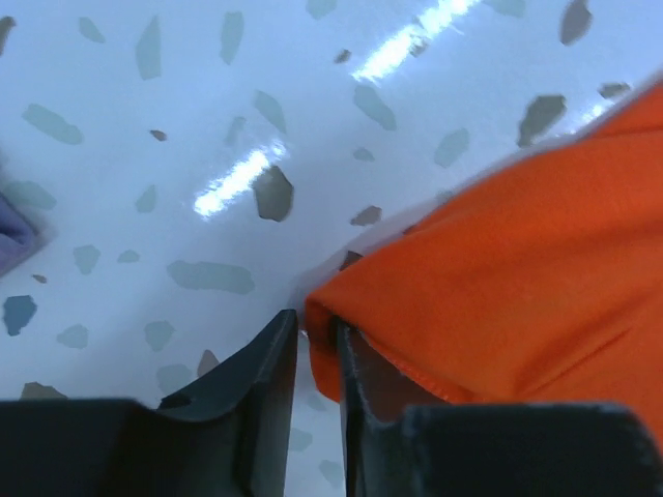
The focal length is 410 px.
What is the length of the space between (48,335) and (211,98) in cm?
11.3

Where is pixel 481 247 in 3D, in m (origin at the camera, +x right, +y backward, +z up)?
(0.047, -0.132, 0.001)

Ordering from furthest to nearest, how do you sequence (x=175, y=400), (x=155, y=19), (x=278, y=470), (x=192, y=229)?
(x=192, y=229), (x=155, y=19), (x=278, y=470), (x=175, y=400)

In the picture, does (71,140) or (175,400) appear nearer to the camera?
(175,400)

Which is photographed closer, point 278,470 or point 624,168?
point 278,470

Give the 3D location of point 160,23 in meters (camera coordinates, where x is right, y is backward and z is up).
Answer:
(-0.054, -0.122, 0.070)

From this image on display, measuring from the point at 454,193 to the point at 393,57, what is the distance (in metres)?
0.048

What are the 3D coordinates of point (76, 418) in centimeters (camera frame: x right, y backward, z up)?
(-2.1, -3.3, -1.4)

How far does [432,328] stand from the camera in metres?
0.139

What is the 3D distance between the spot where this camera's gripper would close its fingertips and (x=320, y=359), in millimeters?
17

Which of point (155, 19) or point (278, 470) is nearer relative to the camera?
point (278, 470)

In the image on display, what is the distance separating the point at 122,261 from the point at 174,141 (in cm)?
4.9

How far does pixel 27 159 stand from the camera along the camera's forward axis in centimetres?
13.5

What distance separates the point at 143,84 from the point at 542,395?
178 mm

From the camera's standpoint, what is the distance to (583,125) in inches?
5.13

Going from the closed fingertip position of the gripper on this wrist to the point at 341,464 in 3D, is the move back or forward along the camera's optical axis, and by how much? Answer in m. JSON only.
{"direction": "forward", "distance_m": 0.028}

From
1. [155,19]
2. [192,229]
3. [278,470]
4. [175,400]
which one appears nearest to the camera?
[175,400]

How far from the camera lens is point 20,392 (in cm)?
16.4

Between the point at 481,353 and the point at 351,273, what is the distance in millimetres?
54

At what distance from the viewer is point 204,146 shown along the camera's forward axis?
133 millimetres

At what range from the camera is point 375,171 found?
13.6 cm

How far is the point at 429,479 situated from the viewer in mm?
30

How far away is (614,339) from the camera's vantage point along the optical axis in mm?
145

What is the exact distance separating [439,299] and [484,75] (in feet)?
0.241

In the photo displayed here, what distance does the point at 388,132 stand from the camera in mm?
131

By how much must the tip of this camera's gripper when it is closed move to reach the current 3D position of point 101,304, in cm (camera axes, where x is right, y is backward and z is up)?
(-8.2, -0.3, 0.4)

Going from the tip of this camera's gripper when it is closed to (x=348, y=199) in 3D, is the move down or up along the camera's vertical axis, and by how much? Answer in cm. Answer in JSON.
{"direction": "up", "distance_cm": 4.2}
